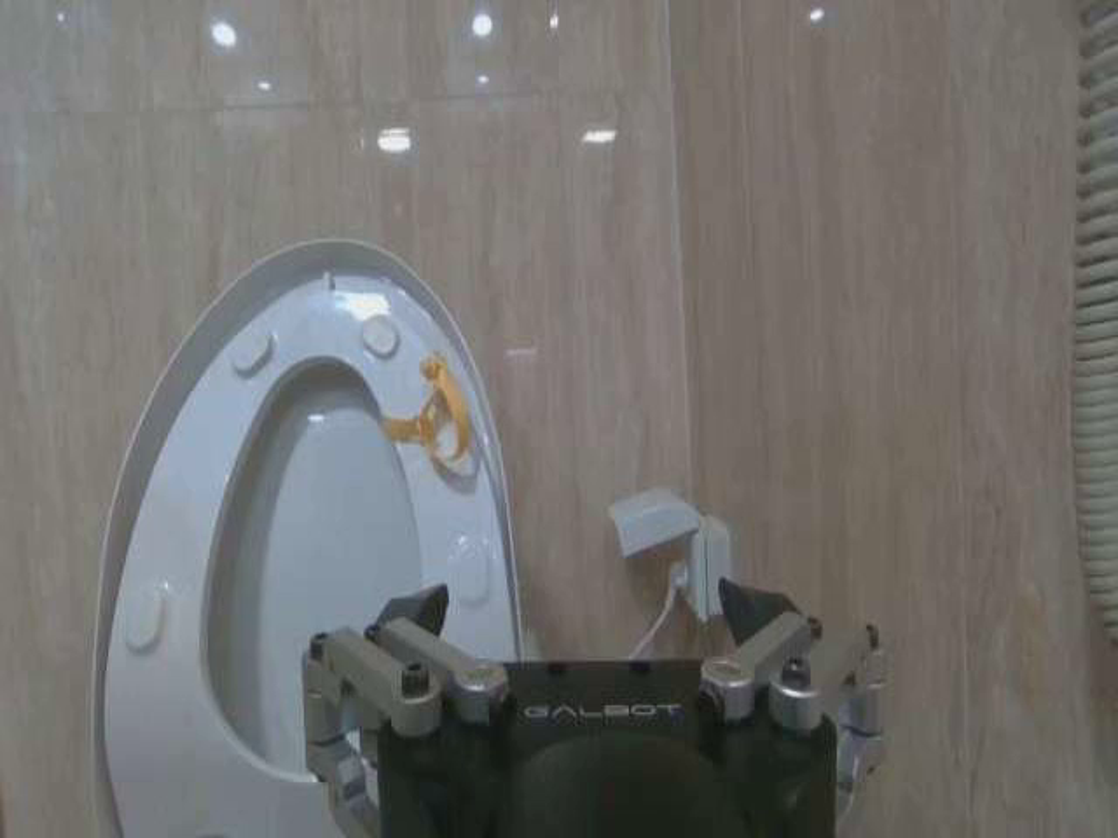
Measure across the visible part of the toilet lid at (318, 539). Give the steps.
Physical span ~ 37.3 cm
Opposite edges: (105, 539), (510, 539)
Span in pixels = 510 - 105 = 405 px
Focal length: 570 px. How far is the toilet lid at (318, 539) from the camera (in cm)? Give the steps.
Distance from the camera = focal length * physical span / span in pixels = 570 * 37.3 / 405 = 52.5 cm
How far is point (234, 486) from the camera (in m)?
0.550
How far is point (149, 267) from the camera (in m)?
0.807
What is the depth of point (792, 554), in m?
0.595
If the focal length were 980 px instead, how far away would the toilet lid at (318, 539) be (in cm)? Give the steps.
Distance from the camera = focal length * physical span / span in pixels = 980 * 37.3 / 405 = 90.3 cm
